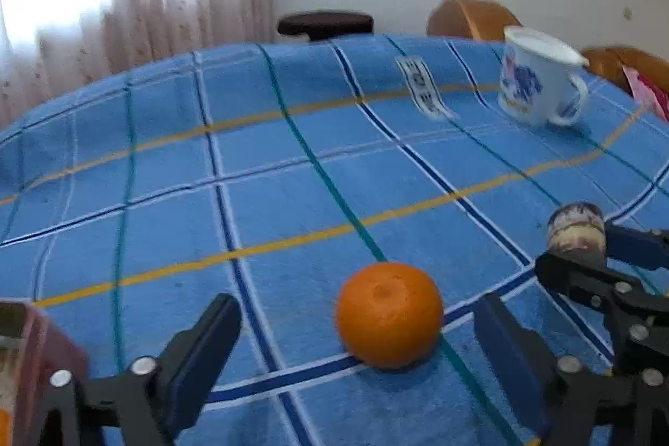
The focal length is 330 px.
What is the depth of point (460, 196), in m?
0.226
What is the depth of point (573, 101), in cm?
30.0
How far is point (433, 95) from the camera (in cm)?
34.9
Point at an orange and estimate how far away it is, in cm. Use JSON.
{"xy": [388, 314], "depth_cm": 12.1}
